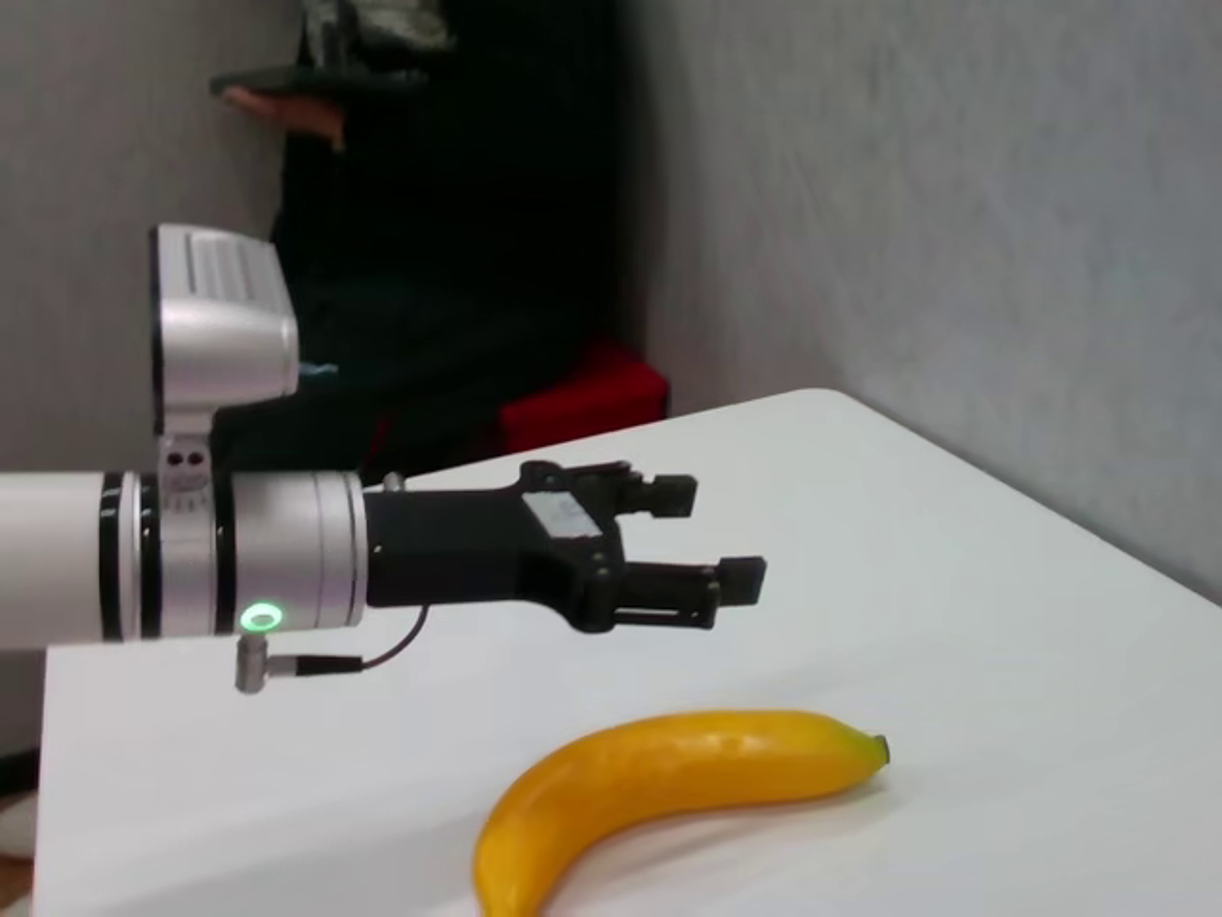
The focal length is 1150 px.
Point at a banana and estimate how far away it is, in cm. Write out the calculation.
Location: (669, 788)
Endpoints: (472, 861), (831, 718)
Apparent size = √((831 - 472)² + (861 - 718)²) = 386 px
Physical size ≈ 17.0 cm
Depth = focal length · physical size / apparent size = 1150 · 17.0 / 386 = 50.6 cm
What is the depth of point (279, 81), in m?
1.14
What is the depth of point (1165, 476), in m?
0.65
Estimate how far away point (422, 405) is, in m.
1.20
